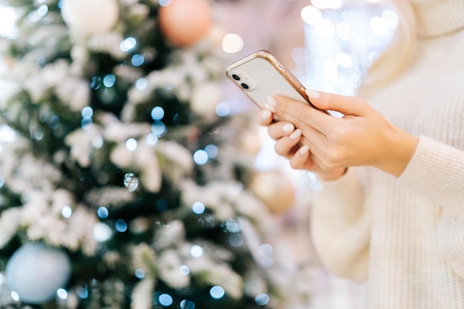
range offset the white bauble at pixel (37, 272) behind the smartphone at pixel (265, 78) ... 15.0 centimetres
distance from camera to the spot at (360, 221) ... 77.4 centimetres
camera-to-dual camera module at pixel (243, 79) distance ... 67.4 centimetres
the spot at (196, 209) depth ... 95.4 centimetres
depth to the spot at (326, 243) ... 80.7 centimetres
